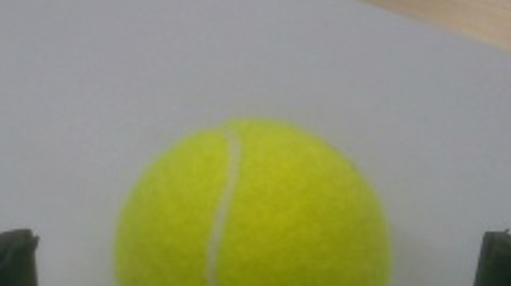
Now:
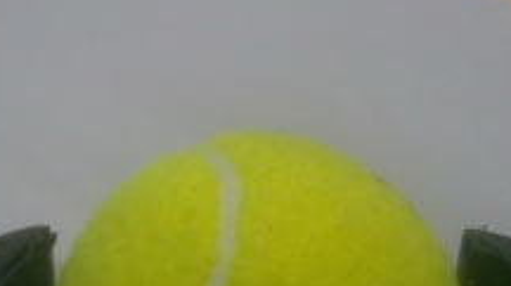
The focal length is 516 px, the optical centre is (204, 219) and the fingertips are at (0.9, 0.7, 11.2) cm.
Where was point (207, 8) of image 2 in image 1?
[213, 39]
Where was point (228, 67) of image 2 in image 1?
[231, 86]
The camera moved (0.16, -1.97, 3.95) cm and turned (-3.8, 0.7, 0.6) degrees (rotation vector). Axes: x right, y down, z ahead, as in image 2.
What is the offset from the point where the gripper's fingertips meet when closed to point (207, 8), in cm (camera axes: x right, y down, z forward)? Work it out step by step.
Same point in image 1: (213, 39)
Lens distortion: small
With the camera's turn undone = (213, 39) rotated by (3.8, -0.7, -0.6) degrees = (205, 0)
Shift in y = 0 - 8 = -8 px, too small to triangulate
Depth by eye ≈ 20.2 cm
Right of the camera = (x - centre x) · depth / focal length = (207 - 204) · 20.2 / 516 = 0.1 cm
Down from the camera = (y - centre y) · depth / focal length = (8 - 219) · 20.2 / 516 = -8.3 cm
From the fingertips = (right, down, depth) - fingertips = (0.1, -8.3, 20.2) - (0.9, 0.7, 11.2) = (-0.8, -9.0, 9.0) cm
If I closed now, would that point be between the fingertips? no
